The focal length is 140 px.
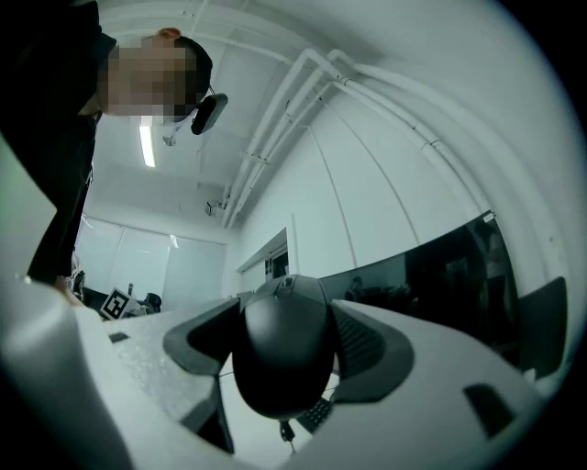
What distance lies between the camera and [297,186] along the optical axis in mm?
1250

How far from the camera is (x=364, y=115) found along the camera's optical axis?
671 millimetres

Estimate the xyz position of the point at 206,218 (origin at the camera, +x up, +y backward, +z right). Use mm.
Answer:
(359, -2909, -1853)

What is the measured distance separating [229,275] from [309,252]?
2357mm

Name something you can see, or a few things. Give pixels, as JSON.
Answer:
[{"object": "black mouse", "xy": [282, 352]}]

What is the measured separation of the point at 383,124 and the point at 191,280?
337.2cm

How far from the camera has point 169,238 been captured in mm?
2374

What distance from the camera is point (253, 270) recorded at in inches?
89.43

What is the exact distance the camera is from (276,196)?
1.646 meters

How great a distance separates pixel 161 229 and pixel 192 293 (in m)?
1.499

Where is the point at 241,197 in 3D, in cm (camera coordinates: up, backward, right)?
(61.8, -222.9, -77.5)

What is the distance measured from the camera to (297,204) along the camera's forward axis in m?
1.203

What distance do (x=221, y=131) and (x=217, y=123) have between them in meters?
0.168

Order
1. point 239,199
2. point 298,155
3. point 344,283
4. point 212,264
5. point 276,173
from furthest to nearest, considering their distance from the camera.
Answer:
1. point 212,264
2. point 239,199
3. point 276,173
4. point 298,155
5. point 344,283

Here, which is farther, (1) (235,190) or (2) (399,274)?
(1) (235,190)

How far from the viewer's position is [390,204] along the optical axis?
1.728 ft

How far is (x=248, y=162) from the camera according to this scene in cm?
165.5

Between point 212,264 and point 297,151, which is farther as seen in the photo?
point 212,264
